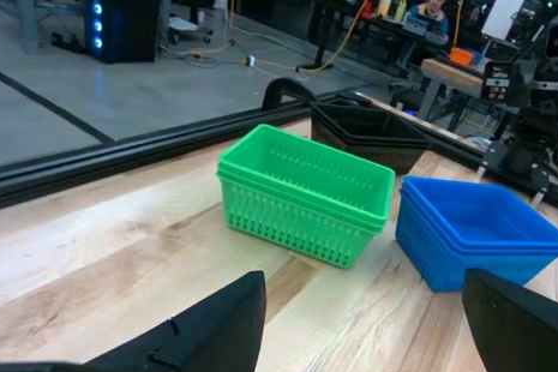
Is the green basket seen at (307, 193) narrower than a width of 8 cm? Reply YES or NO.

NO

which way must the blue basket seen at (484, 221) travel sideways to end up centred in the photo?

left

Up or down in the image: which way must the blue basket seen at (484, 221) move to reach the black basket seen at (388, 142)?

up

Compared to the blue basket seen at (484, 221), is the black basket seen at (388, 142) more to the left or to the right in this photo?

left

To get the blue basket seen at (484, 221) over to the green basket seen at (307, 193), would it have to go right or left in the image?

left

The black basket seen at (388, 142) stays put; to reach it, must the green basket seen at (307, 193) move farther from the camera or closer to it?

farther

